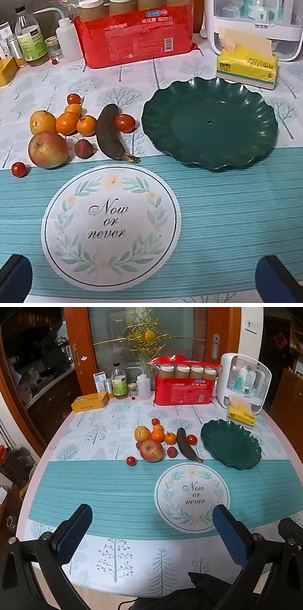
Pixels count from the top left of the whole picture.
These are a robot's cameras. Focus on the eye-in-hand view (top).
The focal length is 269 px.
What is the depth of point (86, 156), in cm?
45.1
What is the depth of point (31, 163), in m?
0.467
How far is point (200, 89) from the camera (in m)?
0.518
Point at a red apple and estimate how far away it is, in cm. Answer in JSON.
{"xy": [49, 149], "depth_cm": 41.2}
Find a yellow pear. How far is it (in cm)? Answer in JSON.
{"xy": [42, 122], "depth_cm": 47.2}
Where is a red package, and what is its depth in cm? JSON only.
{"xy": [138, 39], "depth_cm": 59.3}
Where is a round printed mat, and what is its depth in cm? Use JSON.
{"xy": [111, 228], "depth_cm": 36.8}
